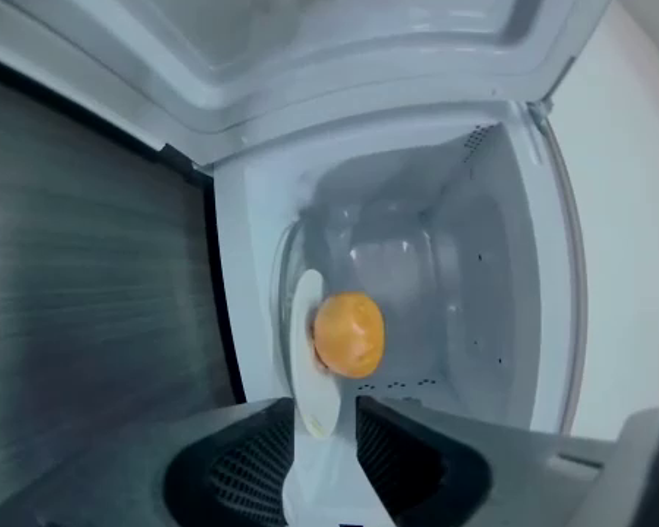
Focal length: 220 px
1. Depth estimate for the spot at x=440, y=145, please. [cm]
about 14.6 cm
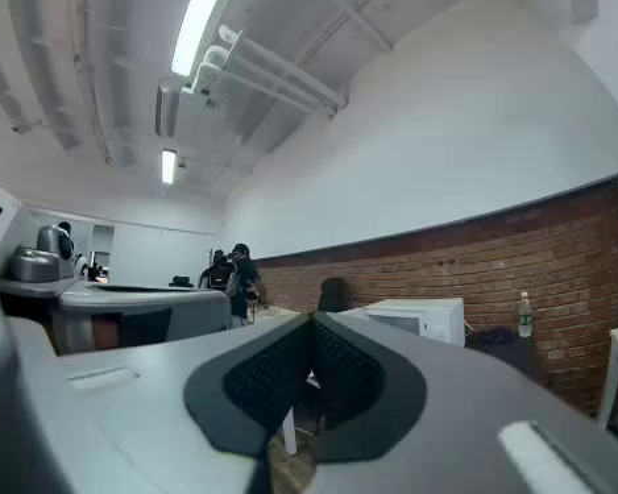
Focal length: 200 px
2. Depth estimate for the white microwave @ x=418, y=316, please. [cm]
about 78.7 cm
